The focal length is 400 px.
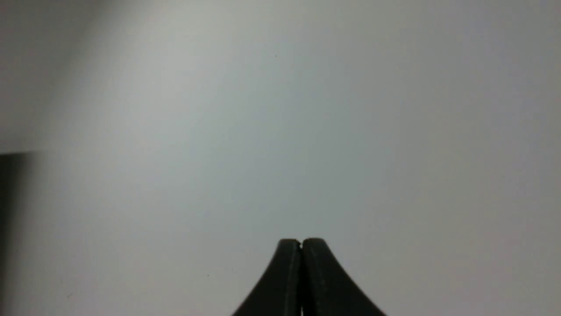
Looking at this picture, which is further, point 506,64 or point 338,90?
point 338,90

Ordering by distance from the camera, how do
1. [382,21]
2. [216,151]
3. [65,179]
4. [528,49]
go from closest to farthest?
[528,49]
[382,21]
[216,151]
[65,179]

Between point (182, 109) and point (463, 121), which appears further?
point (182, 109)

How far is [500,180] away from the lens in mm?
531

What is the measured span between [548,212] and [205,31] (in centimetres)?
70.2

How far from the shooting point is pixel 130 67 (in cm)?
100.0

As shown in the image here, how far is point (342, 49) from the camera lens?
0.65 metres

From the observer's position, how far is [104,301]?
0.94 m

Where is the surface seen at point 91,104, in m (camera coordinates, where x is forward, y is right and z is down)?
(1.082, -0.534, -0.164)

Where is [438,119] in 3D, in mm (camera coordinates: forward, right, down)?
(570, 213, -65)

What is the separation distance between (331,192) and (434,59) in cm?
25.5

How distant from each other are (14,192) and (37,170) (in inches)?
4.83

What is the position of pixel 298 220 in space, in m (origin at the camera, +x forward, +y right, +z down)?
(0.691, 0.016, 0.097)

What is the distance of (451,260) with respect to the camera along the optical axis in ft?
1.81

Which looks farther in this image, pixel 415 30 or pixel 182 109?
pixel 182 109

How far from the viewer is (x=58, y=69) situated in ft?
3.92

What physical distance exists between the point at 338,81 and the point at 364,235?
254 millimetres

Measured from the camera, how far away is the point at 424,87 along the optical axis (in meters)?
0.58

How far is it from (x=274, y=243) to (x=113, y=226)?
46.7 centimetres

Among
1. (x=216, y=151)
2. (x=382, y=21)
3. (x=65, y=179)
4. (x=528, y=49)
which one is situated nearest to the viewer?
(x=528, y=49)

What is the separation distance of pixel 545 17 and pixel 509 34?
0.04m

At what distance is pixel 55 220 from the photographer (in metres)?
1.09

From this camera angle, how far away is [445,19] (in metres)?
0.56
